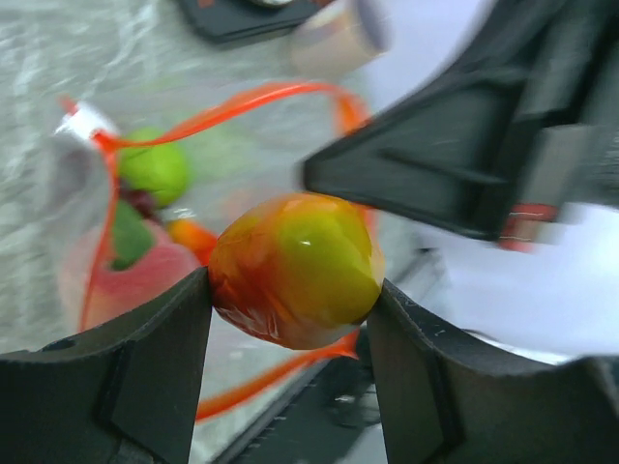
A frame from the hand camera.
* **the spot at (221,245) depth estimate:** 13.1 centimetres.
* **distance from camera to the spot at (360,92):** 64.2 centimetres.
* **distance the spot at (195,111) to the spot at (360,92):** 33.6 centimetres.
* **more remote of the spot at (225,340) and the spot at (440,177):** The spot at (225,340).
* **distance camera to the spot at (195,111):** 40.2 centimetres.
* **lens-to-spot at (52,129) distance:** 30.3 centimetres.
